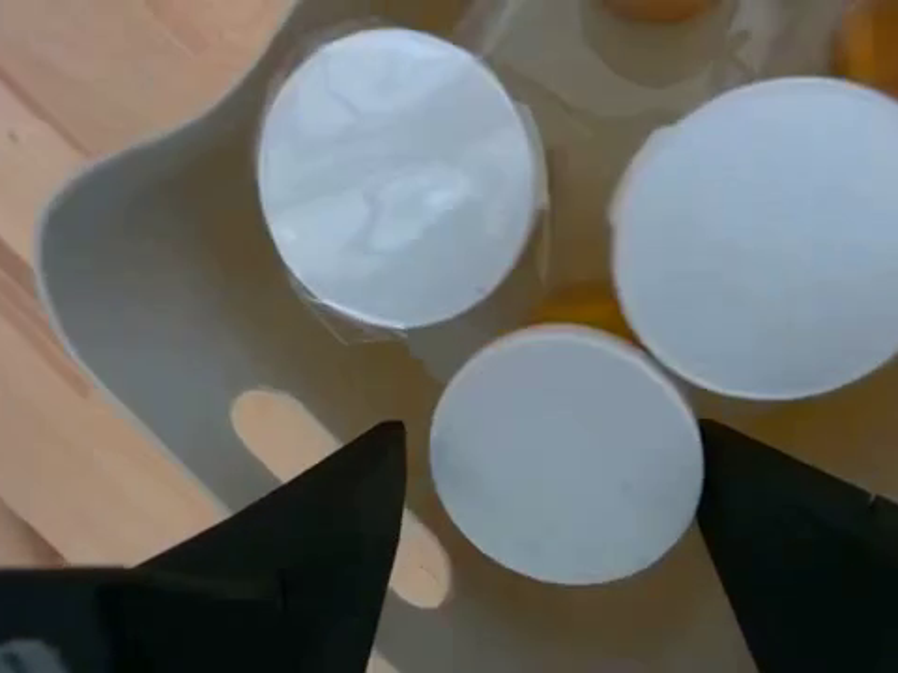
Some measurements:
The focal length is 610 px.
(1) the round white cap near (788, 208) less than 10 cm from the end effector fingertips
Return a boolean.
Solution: True
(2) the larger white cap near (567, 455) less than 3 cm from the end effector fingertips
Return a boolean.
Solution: True
